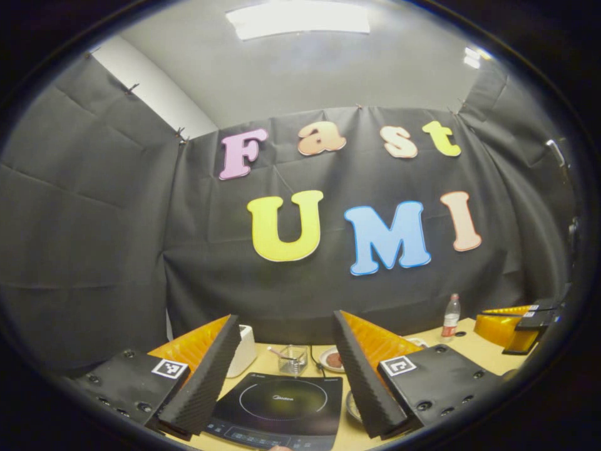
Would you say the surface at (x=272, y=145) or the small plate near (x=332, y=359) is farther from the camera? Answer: surface at (x=272, y=145)
